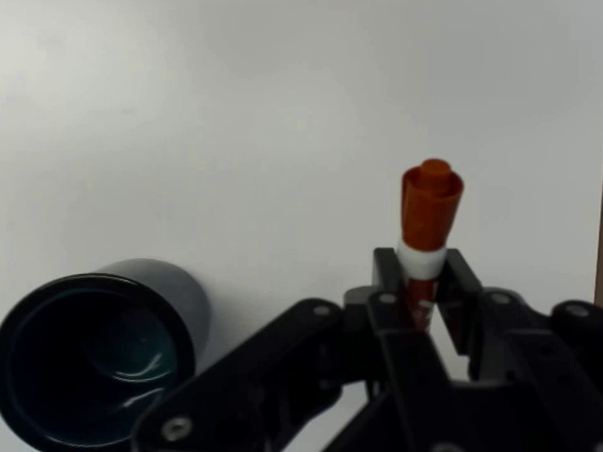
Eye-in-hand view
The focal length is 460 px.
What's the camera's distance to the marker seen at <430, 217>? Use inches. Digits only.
5.5
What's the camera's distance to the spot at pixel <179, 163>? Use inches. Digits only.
13.3
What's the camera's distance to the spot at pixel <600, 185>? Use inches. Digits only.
13.8
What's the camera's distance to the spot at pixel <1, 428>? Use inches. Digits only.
13.5
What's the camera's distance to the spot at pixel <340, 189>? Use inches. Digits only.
13.5
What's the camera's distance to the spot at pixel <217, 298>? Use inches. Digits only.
13.6
